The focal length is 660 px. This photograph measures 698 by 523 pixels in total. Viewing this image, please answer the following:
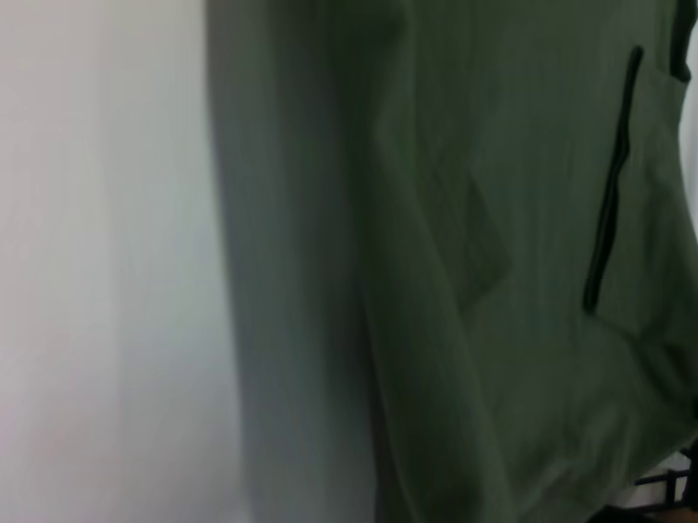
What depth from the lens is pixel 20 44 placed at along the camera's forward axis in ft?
0.54

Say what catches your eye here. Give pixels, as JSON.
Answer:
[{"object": "shirt", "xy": [436, 262]}]
